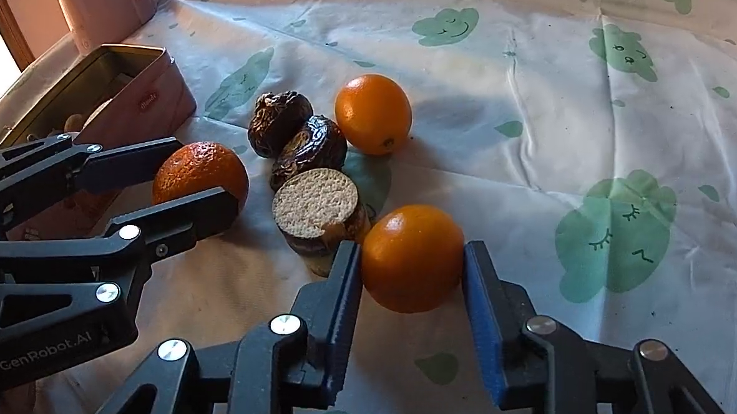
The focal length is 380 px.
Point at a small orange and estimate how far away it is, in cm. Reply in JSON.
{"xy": [412, 250], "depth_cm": 10.9}
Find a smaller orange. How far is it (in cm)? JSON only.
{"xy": [201, 165], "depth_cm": 14.0}
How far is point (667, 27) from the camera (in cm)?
23.6
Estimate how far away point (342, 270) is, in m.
0.096
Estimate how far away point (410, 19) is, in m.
0.277
